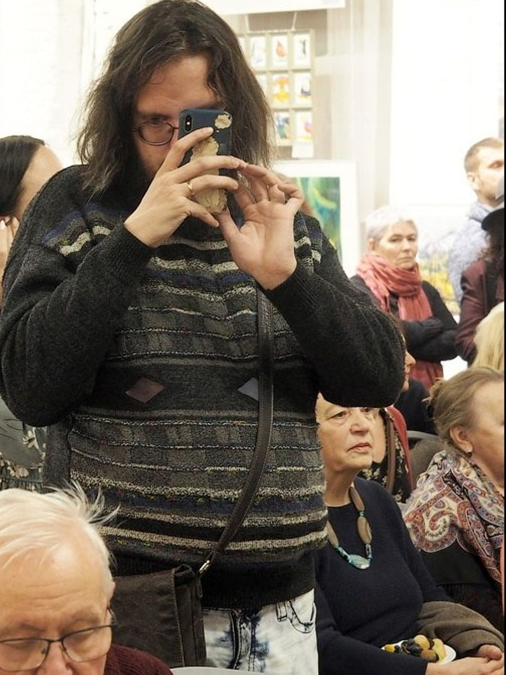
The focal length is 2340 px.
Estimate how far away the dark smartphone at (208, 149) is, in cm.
329.0
